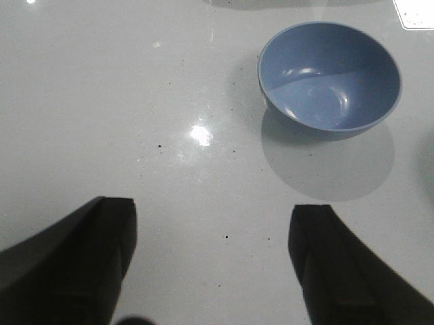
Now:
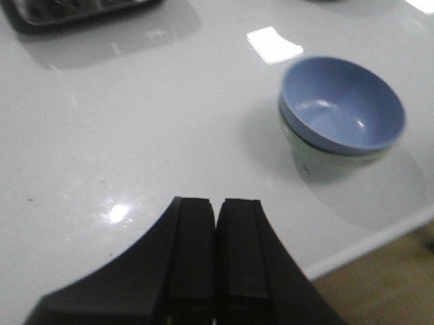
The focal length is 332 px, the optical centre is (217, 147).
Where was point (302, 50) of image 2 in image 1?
out of view
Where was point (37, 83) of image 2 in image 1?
[189, 13]
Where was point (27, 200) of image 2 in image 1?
[160, 146]
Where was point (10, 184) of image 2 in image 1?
[146, 123]
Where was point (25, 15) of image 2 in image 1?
out of view
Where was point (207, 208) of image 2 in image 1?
on the gripper
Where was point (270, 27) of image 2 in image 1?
out of view
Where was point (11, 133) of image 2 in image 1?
[155, 65]
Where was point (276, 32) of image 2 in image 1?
out of view
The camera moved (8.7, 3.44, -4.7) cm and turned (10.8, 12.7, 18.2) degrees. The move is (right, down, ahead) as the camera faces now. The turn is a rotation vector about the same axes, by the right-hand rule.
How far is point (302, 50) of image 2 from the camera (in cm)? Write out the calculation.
In image 1: out of view, so can't triangulate
Depth ≈ 53.1 cm
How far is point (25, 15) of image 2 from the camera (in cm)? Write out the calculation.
In image 1: out of view, so can't triangulate
Depth ≈ 51.9 cm
